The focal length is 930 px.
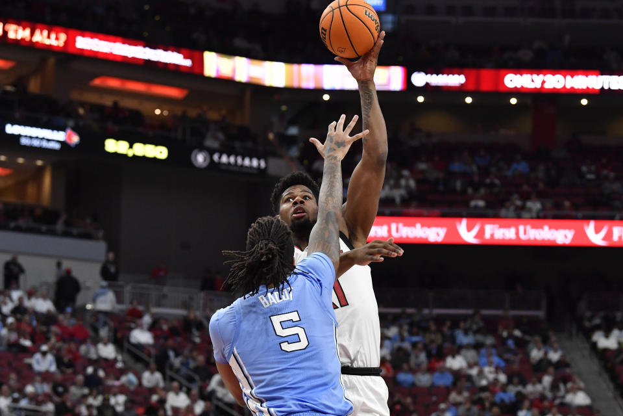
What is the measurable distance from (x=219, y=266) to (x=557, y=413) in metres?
16.0

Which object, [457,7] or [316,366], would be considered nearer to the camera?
[316,366]

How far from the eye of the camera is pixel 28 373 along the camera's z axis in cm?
1681

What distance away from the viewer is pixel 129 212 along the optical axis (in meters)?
31.7

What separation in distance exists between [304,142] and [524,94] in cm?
830

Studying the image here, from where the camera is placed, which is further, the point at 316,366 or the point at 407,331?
the point at 407,331

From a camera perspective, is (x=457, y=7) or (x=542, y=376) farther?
(x=457, y=7)

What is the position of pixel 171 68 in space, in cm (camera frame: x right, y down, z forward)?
(-462, -458, 3050)

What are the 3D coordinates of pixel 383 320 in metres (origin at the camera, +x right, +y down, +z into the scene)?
(2.00, 3.15, 25.92)

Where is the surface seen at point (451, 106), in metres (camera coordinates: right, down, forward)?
(5.51, -3.98, 36.34)

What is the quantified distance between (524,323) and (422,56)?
11.0 metres

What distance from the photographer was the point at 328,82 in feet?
106

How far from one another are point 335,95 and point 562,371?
15328 millimetres

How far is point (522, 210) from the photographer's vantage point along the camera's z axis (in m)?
27.5

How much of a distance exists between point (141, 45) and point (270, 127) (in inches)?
242

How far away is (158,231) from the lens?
106 feet

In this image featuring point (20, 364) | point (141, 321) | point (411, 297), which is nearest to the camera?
point (20, 364)

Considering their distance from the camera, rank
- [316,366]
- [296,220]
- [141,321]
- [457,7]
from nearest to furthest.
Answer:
[316,366] → [296,220] → [141,321] → [457,7]

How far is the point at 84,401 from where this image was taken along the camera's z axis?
1602 cm

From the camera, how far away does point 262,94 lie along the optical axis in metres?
34.1

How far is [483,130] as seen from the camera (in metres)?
35.8

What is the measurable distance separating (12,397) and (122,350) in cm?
519

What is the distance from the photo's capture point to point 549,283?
32000 millimetres
